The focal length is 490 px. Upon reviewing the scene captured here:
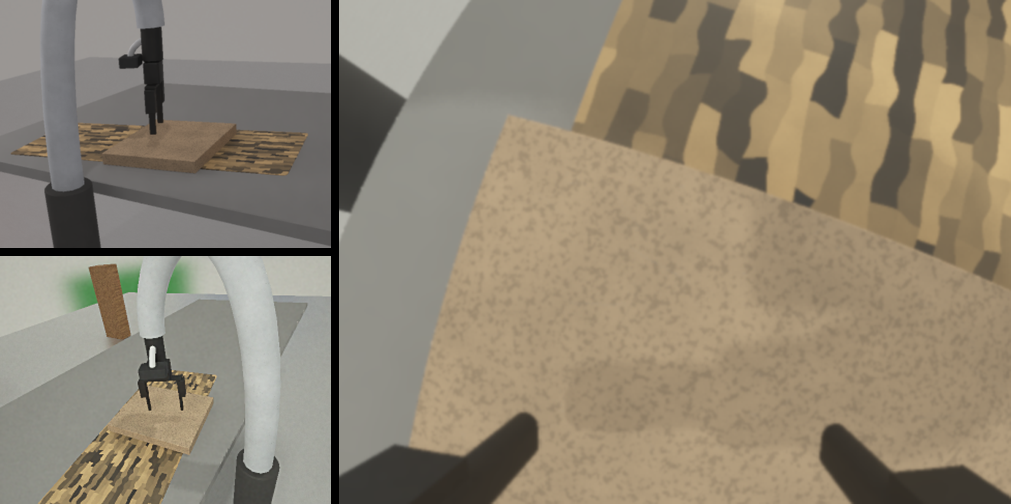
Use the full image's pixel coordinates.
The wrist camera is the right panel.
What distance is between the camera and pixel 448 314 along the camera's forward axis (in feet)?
0.56

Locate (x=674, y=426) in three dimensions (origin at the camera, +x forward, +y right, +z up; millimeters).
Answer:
(164, 0, -62)

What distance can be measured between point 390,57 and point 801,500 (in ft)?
4.02

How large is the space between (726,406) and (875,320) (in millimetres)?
62

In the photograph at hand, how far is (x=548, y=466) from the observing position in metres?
0.17

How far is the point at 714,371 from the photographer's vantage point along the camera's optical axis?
16.5 cm

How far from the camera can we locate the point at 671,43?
0.20 metres

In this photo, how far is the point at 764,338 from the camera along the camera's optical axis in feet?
0.54

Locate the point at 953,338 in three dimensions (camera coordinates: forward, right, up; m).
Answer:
(0.162, 0.106, -0.031)

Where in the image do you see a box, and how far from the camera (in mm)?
(707,401), 165 mm

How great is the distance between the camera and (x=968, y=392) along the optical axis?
159 mm

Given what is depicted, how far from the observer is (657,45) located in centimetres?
20.4

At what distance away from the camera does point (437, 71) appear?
21.0cm
